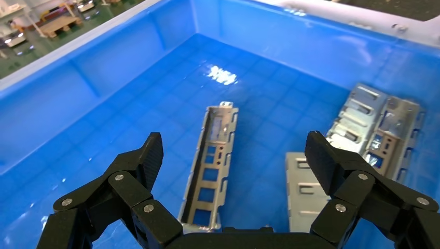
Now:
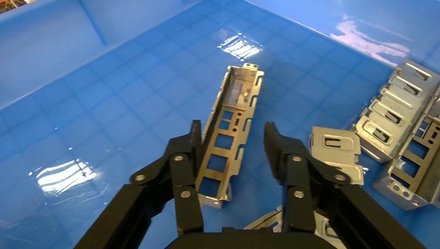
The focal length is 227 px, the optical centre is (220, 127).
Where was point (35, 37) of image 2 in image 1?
[37, 100]
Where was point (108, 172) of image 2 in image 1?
hidden
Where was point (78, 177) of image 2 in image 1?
hidden
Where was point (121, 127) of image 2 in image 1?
hidden
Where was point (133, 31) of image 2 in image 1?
[122, 81]
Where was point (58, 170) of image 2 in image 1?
hidden
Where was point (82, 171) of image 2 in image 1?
hidden
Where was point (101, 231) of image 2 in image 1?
on the gripper
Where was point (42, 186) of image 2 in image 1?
hidden
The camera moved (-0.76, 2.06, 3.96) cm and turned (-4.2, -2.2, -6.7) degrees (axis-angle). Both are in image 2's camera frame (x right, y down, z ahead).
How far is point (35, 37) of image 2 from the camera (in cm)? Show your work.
Match in image 1: (37, 100)
Lens distortion: small
Without the rotation = (37, 100) rotated by (4.2, 2.2, 6.7) degrees = (54, 64)
Parallax in y = 64 - 37 = 27 px
Pixels from centre = 64 - 127 = -63 px
Depth = (focal length * move down - pixels from centre * move ahead) / parallax = (227 * 2.06 - (-63) * 3.96) / 27 = (467.62 - (-249.48)) / 27 = 717.1 / 27 = 26.6 cm
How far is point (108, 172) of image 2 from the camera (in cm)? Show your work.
Match in image 1: hidden, so can't triangulate
Estimated depth: about 23.1 cm
